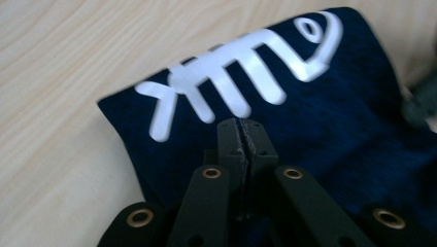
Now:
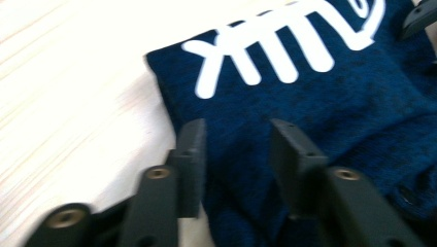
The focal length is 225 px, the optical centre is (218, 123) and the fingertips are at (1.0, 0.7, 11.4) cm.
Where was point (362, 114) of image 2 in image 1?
[321, 143]
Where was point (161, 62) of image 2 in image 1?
[114, 107]
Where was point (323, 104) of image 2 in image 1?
[281, 135]
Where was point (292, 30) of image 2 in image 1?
[241, 63]
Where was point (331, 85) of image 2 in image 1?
[287, 116]
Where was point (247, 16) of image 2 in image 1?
[201, 51]
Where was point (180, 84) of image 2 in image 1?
[134, 129]
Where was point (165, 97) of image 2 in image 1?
[123, 140]
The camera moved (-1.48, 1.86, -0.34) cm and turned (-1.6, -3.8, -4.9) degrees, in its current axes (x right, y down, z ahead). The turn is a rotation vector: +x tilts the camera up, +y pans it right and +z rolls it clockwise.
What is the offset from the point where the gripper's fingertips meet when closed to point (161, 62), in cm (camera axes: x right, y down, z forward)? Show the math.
In image 1: (114, 107)
Lens distortion: small
Without the rotation = (114, 107) rotated by (1.6, 3.8, 4.9) degrees = (133, 93)
Disparity in y = 93 - 62 = 31 px
Pixels from centre = 93 - 123 = -30 px
Depth = (focal length * move down - pixels from centre * move ahead) / disparity = (225 * 1.86 - (-30) * (-0.34)) / 31 = (418.5 - 10.2) / 31 = 408.3 / 31 = 13.2 cm
Right of the camera = (x - centre x) * depth / focal length = (161 - 218) * 13.2 / 225 = -3.3 cm
Down from the camera = (y - centre y) * depth / focal length = (62 - 123) * 13.2 / 225 = -3.6 cm
From the fingertips = (right, down, depth) - fingertips = (-3.3, -3.6, 13.2) - (1.0, 0.7, 11.4) = (-4.3, -4.3, 1.8) cm
Between the fingers? no
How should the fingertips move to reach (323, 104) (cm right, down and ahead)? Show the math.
In image 1: (281, 135)
Lens distortion: small
Without the rotation = (281, 135) rotated by (1.6, 3.8, 4.9) degrees = (296, 135)
Disparity in y = 135 - 104 = 31 px
Pixels from centre = 135 - 123 = 12 px
Depth = (focal length * move down - pixels from centre * move ahead) / disparity = (225 * 1.86 - 12 * (-0.34)) / 31 = (418.5 - (-4.08)) / 31 = 422.58 / 31 = 13.6 cm
Right of the camera = (x - centre x) * depth / focal length = (323 - 218) * 13.6 / 225 = 6.3 cm
Down from the camera = (y - centre y) * depth / focal length = (104 - 123) * 13.6 / 225 = -1.1 cm
From the fingertips = (right, down, depth) - fingertips = (6.3, -1.1, 13.6) - (1.0, 0.7, 11.4) = (5.3, -1.8, 2.2) cm
Between the fingers? no
